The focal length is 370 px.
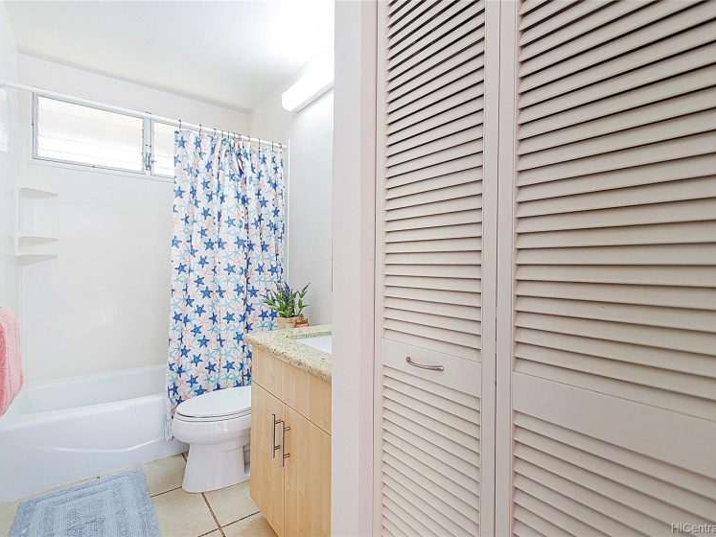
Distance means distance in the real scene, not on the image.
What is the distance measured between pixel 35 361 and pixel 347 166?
2.83 m

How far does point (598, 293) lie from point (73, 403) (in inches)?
129

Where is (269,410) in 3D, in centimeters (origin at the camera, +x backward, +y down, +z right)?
(-160, 61, -38)

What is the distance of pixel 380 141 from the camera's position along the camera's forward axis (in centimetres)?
102

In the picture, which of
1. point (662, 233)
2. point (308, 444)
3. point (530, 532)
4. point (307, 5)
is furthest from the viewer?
point (307, 5)

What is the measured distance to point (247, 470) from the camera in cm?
222

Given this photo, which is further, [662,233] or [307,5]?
[307,5]

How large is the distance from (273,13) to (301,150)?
83cm

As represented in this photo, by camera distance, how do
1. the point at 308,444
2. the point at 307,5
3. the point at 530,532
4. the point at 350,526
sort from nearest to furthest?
the point at 530,532 → the point at 350,526 → the point at 308,444 → the point at 307,5

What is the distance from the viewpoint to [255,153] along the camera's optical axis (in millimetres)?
2713

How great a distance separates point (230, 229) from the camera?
8.44 feet

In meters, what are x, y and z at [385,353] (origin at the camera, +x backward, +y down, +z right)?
(-1.00, 0.23, 0.07)

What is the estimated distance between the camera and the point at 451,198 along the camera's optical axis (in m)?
0.83

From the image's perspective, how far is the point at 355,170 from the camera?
1055mm

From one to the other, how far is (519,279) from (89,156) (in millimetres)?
3245

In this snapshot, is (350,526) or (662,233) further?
(350,526)

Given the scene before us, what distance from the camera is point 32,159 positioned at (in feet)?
8.41

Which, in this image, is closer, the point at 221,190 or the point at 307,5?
the point at 307,5

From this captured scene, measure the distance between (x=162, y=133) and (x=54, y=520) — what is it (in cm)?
266

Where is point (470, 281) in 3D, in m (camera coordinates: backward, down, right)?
(-0.80, 0.03, 0.24)

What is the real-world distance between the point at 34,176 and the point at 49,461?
1.86 meters

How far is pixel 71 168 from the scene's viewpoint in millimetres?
2691

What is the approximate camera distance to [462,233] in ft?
2.66
